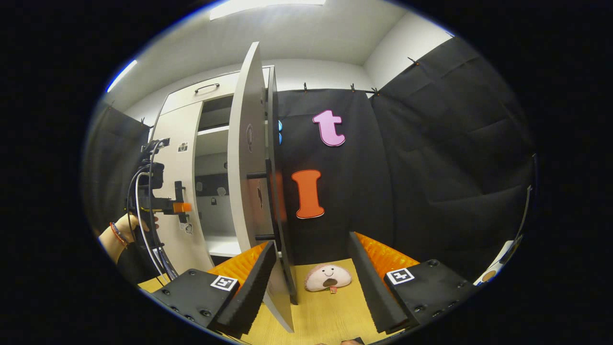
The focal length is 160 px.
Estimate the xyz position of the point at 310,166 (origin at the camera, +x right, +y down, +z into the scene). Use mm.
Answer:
(13, -58, 805)

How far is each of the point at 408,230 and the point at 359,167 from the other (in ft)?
1.86

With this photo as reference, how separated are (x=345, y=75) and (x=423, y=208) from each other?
1605 millimetres

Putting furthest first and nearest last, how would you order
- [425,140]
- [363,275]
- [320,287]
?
[425,140] > [320,287] > [363,275]

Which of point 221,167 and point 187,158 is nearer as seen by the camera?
point 187,158

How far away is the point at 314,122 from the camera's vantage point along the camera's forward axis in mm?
829

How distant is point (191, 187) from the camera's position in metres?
0.32

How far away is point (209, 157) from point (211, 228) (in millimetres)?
365

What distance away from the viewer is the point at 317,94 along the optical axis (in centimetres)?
85.5

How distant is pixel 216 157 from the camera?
58.7 cm

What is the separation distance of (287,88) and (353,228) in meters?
1.29

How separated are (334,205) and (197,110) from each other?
77.2 cm

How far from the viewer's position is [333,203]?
792 millimetres

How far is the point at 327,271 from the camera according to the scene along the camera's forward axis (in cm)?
51.1

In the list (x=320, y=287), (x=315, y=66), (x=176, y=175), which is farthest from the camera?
(x=315, y=66)

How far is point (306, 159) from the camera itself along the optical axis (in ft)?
2.65

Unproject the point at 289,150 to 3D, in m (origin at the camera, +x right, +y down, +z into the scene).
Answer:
(-0.094, -0.156, 0.800)

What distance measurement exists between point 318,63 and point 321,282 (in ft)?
6.86

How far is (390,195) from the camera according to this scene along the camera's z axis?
0.80m

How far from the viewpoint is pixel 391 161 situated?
0.83 meters

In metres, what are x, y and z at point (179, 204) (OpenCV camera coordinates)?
(-0.299, 0.076, 0.261)

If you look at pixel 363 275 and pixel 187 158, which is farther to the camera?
pixel 187 158
